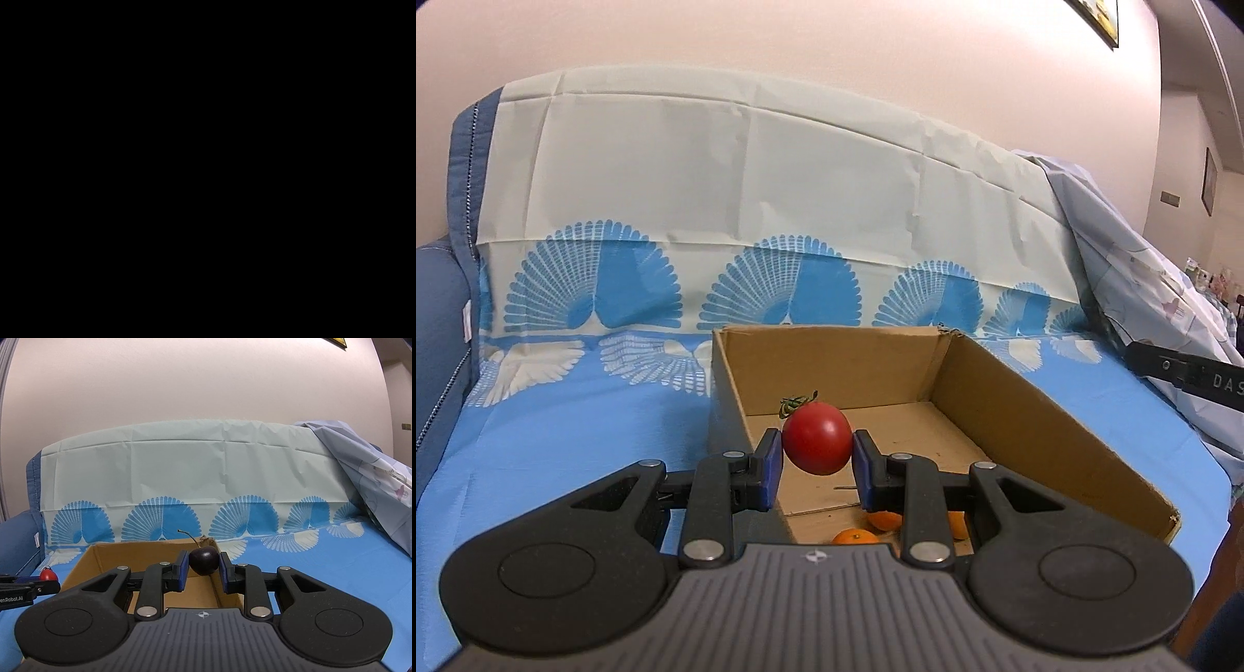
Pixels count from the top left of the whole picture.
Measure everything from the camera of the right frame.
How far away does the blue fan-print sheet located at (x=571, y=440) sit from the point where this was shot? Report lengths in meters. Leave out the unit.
0.326
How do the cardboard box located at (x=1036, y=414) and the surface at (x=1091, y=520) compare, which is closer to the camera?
surface at (x=1091, y=520)
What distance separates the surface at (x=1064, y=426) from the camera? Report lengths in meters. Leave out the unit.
0.304
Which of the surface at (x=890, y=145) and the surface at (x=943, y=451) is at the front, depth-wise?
surface at (x=943, y=451)
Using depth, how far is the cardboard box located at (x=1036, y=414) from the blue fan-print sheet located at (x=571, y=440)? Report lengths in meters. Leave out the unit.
0.470
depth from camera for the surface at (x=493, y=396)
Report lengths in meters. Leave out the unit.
0.353
